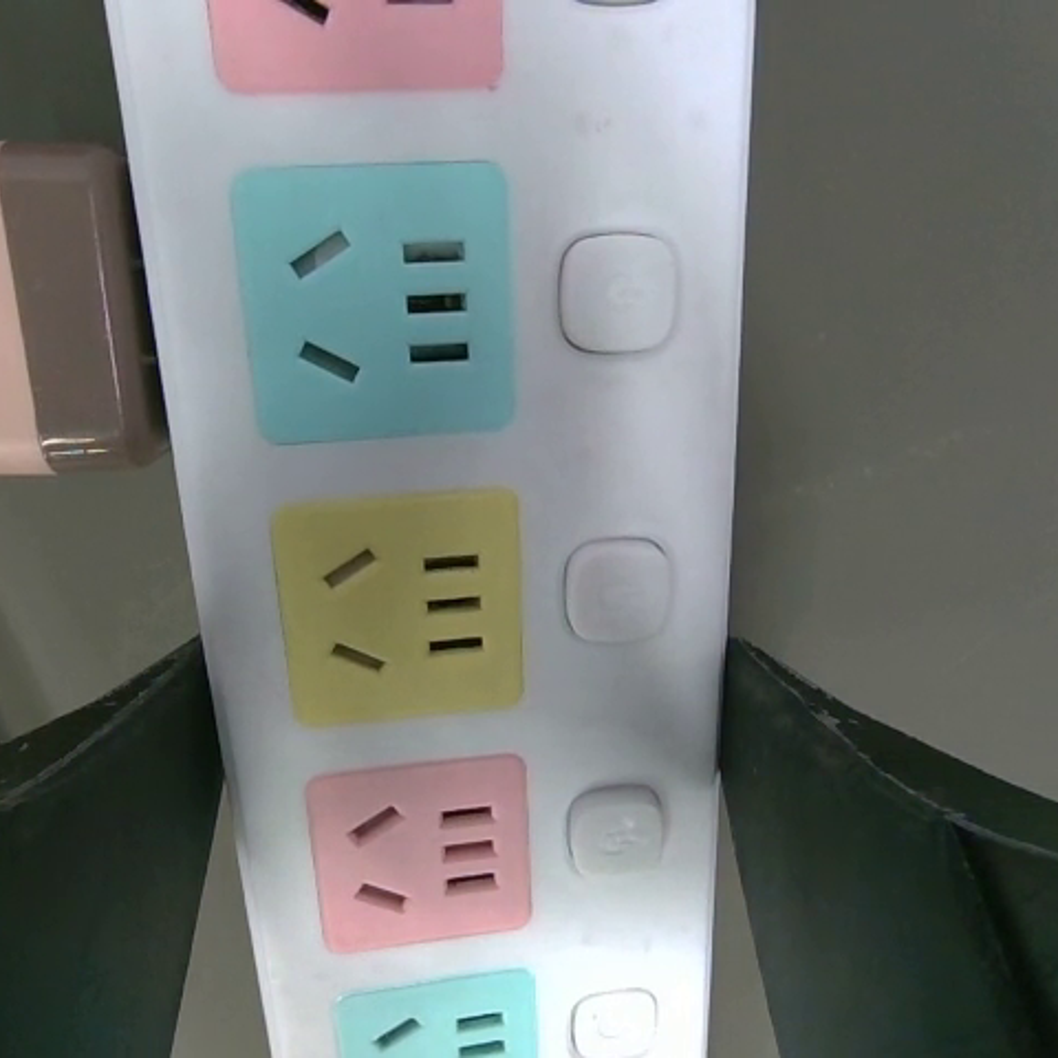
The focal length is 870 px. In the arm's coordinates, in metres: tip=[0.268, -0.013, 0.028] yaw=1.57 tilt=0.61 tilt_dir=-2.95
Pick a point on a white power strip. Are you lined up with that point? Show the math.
White power strip: pixel (444, 225)
Where the gripper would land, going straight down: (478, 653)
Offset right in the picture ≈ -0.001 m
Offset up in the picture ≈ 0.068 m
Picture right, in the arm's axes = (cos(yaw), sin(yaw)) = (cos(1.57), sin(1.57)) = (0.001, 1.000)
Picture up, in the arm's axes = (-sin(yaw), cos(yaw)) = (-1.000, 0.001)
Move = offset right × picture right + offset up × picture up = -0.001 × (0.001, 1.000) + 0.068 × (-1.000, 0.001) = (-0.068, -0.001) m
Goal = tip + move = (0.268, -0.013) + (-0.068, -0.001) = (0.200, -0.014) m
Length of the move = √((-0.068)² + (-0.001)²) = 0.068 m
Lined up (within 0.02 m)? 0.068 ≥ 0.02, so no
